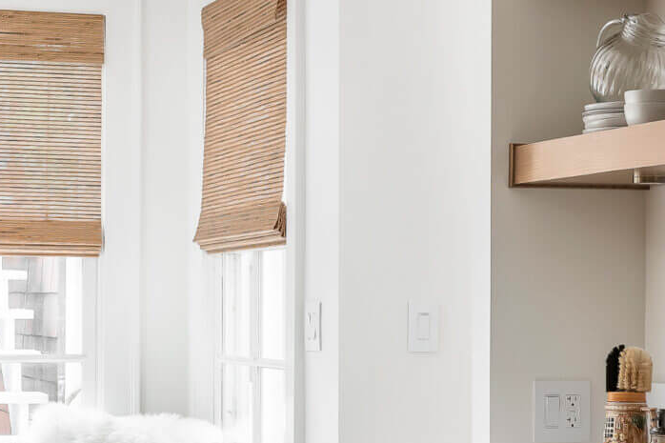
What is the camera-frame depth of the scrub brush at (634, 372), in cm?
307.6
